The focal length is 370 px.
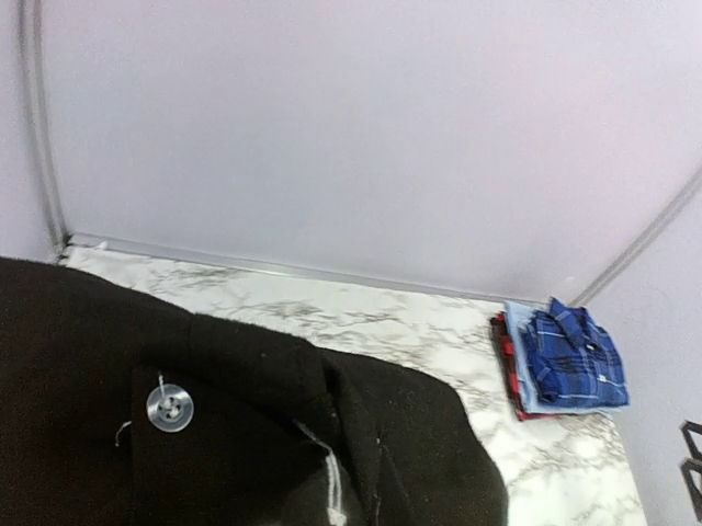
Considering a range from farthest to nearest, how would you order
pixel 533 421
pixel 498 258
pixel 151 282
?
1. pixel 498 258
2. pixel 533 421
3. pixel 151 282

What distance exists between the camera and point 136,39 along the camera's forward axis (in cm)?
32.8

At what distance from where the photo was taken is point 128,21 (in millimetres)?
308

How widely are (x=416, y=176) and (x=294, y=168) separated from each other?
0.18 m

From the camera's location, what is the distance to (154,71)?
0.36 meters

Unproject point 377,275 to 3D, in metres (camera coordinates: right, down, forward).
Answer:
(0.038, 0.010, 0.704)

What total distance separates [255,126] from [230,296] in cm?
26.1

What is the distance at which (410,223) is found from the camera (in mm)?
612

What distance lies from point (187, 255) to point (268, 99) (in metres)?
0.30

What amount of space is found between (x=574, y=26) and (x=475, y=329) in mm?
563

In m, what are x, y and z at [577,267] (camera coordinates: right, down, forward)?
(0.528, -0.006, 0.785)

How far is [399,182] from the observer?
547 millimetres

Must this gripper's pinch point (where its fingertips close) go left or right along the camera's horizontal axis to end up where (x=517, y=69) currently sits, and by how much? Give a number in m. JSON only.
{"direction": "right", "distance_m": 0.215}

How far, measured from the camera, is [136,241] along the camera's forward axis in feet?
1.82

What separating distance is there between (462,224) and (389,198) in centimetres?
14.8

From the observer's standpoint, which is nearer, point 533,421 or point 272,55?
point 272,55

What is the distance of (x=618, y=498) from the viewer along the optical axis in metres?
0.53

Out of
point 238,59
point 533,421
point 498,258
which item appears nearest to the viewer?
point 238,59

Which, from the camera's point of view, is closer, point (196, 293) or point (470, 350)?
point (196, 293)

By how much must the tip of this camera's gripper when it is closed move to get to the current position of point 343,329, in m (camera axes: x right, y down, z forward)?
(-0.024, 0.043, 0.503)

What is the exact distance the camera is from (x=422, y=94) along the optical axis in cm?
44.4

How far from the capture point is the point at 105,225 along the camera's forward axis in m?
0.52

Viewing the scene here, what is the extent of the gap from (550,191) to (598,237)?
0.24 metres

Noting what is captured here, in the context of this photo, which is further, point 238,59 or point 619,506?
point 619,506

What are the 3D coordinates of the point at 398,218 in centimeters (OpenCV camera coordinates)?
(6.7, -8.5, 60.2)

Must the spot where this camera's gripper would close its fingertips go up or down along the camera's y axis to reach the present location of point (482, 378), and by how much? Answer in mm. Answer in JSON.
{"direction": "down", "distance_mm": 144}

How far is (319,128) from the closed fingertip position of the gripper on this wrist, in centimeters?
44.7
